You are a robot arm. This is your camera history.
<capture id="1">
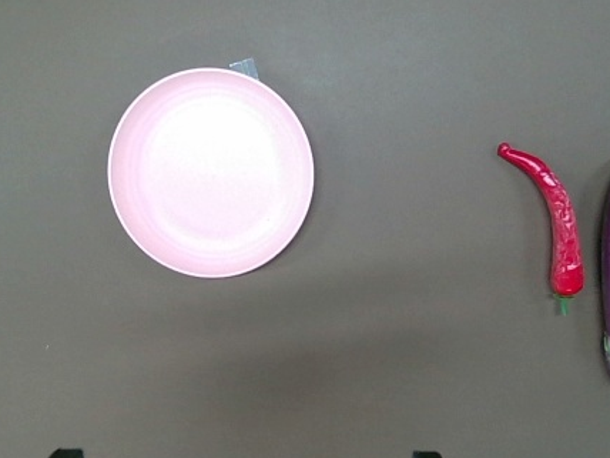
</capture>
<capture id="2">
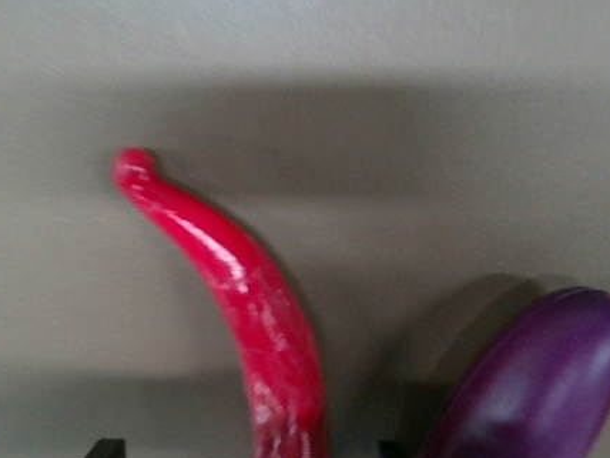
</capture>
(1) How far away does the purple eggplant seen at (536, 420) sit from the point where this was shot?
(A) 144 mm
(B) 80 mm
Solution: (A) 144 mm
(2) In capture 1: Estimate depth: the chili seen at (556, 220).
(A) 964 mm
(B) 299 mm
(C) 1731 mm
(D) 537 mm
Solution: (D) 537 mm
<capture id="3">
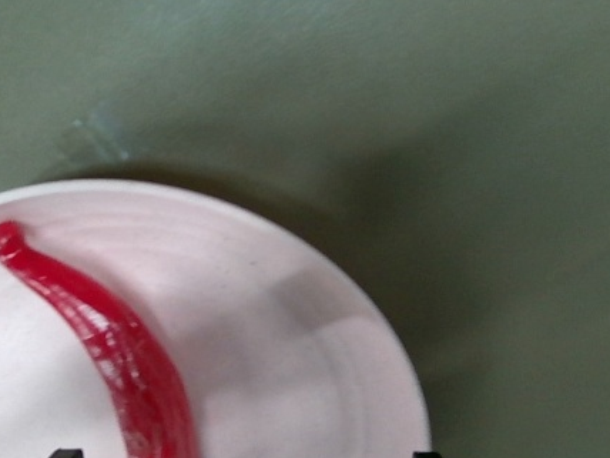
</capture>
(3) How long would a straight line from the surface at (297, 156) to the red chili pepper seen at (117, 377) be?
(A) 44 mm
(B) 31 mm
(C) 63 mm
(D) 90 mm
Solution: (D) 90 mm
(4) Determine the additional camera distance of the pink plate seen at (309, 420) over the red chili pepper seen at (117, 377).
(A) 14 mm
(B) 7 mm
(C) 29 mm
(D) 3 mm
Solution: (C) 29 mm
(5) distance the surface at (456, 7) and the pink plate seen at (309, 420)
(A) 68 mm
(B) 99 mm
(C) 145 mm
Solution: (C) 145 mm
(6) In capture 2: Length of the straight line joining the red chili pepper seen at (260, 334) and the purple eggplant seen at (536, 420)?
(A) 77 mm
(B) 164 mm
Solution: (A) 77 mm
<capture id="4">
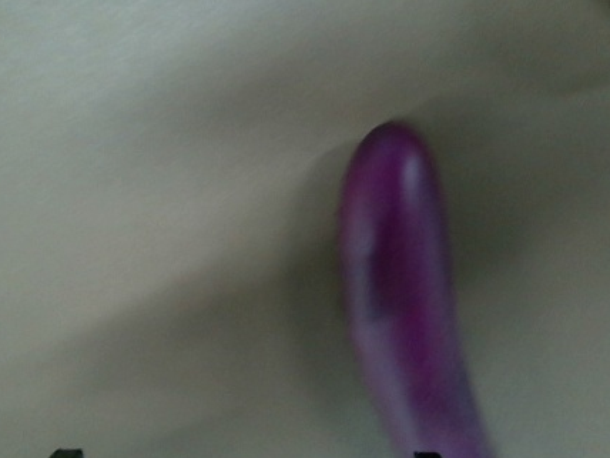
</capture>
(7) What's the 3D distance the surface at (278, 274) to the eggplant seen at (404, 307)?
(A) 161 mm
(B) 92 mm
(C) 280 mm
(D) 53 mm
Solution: (D) 53 mm
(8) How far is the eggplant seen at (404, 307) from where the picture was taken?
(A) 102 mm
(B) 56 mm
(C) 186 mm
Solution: (C) 186 mm
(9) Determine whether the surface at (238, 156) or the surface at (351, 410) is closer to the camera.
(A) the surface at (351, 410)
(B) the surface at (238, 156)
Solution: (B) the surface at (238, 156)
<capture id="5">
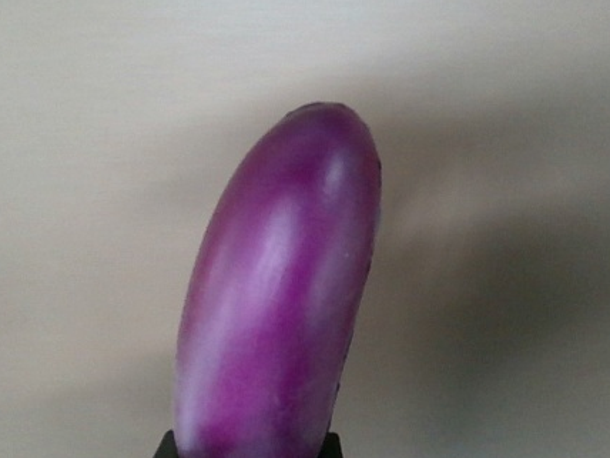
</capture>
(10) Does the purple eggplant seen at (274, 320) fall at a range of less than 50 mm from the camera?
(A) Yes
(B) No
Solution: (B) No
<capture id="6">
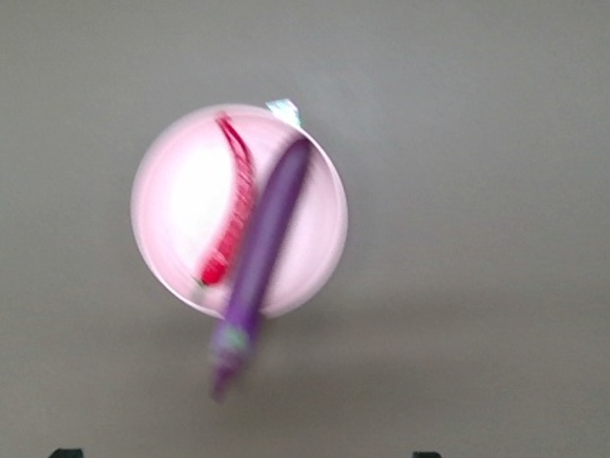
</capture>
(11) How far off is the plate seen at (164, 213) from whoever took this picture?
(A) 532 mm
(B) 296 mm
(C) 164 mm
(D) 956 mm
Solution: (A) 532 mm
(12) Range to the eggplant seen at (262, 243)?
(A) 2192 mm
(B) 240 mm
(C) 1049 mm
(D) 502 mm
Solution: (D) 502 mm
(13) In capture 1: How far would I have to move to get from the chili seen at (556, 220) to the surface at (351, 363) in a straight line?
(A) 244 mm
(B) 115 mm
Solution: (A) 244 mm
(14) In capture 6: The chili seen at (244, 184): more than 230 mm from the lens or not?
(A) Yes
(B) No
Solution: (A) Yes
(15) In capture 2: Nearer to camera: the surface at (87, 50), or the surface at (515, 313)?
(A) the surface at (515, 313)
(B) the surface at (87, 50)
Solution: (B) the surface at (87, 50)
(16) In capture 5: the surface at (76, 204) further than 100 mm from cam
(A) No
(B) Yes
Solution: (B) Yes
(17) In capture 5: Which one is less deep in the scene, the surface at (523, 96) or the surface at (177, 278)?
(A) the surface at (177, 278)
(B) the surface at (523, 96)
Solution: (B) the surface at (523, 96)
